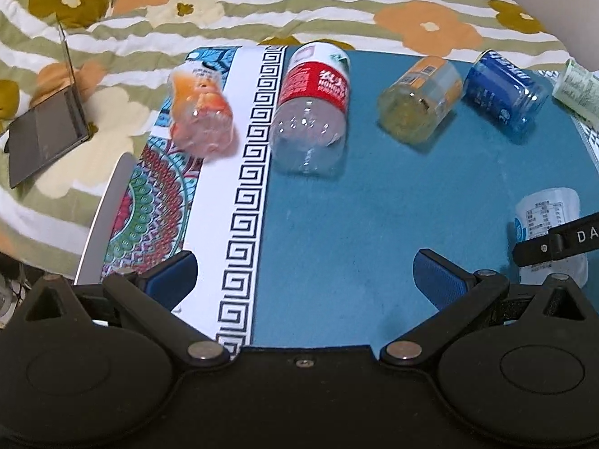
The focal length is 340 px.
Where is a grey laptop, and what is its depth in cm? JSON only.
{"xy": [48, 129], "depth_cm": 56.7}
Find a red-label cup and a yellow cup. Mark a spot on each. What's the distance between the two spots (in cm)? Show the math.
Red-label cup: at (312, 110), depth ≈ 26.3 cm
Yellow cup: at (419, 99), depth ≈ 26.7 cm
Gap in the image plane ≈ 9.2 cm
Depth gap = 26.7 − 26.3 = 0.4 cm
Straight-line distance = √(gap in the image plane² + depth gap²) = √(9.2² + 0.4²) = 9.2 cm
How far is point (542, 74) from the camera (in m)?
0.400
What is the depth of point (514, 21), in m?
0.801
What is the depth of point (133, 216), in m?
0.255
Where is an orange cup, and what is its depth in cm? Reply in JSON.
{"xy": [201, 116], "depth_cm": 26.2}
